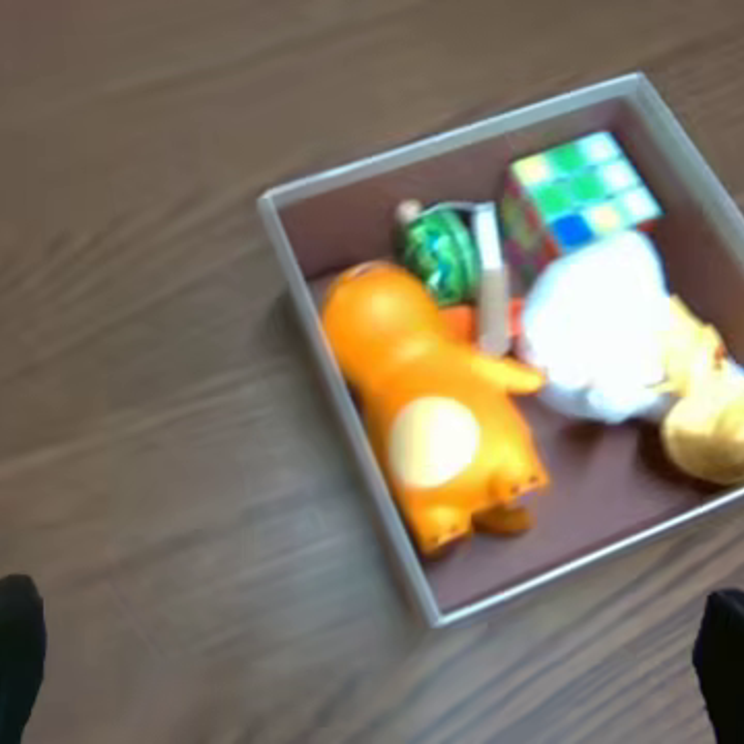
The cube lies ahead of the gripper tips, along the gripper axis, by 10.7 inches.
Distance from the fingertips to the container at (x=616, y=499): 10.8 inches.
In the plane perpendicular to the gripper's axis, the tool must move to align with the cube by 4.0 inches right and 0.1 inches up.
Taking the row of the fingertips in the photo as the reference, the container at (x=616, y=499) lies above it.
